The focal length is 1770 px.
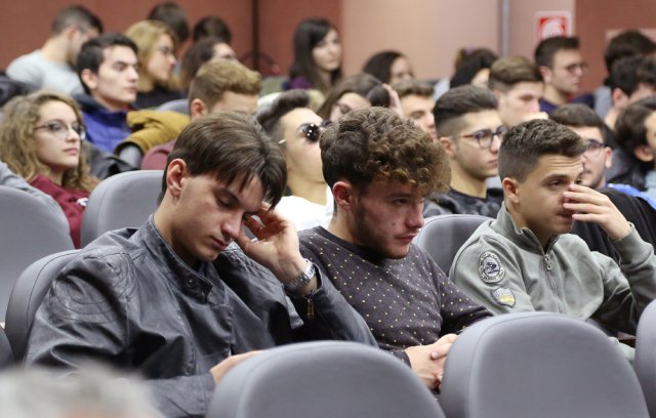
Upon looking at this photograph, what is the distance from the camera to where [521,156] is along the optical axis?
4891mm

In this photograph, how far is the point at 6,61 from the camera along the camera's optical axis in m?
12.9

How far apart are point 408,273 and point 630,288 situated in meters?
1.09

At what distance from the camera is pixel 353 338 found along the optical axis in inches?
135

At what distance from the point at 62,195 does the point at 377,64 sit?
4.92 meters

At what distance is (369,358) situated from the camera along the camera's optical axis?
258cm

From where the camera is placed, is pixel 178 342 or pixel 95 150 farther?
pixel 95 150

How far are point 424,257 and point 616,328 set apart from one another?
3.56 ft

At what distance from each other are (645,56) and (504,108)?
5.49 ft

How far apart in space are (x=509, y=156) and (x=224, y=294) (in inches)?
68.1

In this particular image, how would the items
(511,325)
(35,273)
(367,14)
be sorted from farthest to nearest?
(367,14), (35,273), (511,325)

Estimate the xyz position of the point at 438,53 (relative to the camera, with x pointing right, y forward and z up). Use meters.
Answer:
(0.81, 12.98, 1.14)

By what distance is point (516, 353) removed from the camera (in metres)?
2.96

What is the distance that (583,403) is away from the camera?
9.99 feet

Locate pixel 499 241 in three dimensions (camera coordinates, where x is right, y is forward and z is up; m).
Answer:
(0.45, 4.61, -0.08)

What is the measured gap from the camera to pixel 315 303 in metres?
3.47

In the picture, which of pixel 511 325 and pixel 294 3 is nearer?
pixel 511 325

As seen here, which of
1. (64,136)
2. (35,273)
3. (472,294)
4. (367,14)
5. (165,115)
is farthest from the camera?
(367,14)

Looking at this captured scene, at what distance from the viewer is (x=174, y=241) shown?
10.9 ft

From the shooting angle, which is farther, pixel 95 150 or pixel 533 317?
pixel 95 150

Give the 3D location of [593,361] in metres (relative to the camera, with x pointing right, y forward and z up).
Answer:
(0.46, 3.08, -0.26)

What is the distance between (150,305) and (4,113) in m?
3.87

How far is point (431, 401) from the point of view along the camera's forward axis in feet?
8.64
